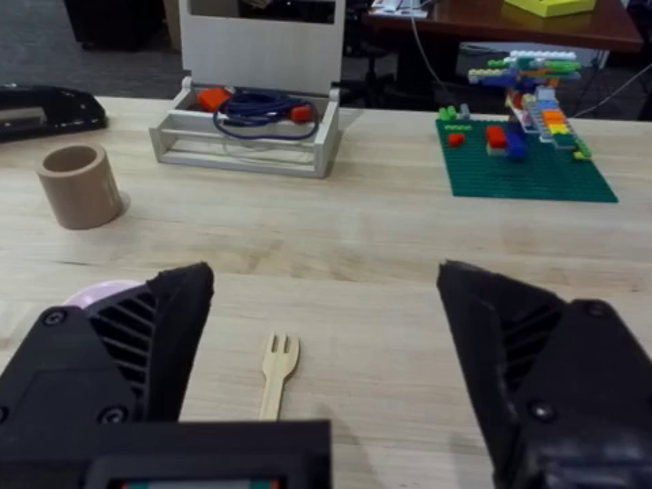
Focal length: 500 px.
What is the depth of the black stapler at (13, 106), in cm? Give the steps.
Real size: about 6.0 cm
Edges: (10, 84), (18, 139)
Apparent size = sqrt((18 - 10)^2 + (139 - 84)^2) = 56 px
Depth = focal length * real size / apparent size = 500 * 6.0 / 56 = 53.6 cm
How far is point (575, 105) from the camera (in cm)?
243.3
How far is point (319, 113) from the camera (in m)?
0.570
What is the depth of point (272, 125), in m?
0.519
